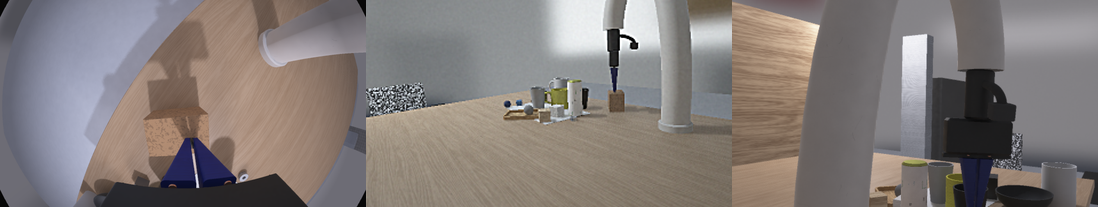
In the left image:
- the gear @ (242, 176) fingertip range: 0.203 m
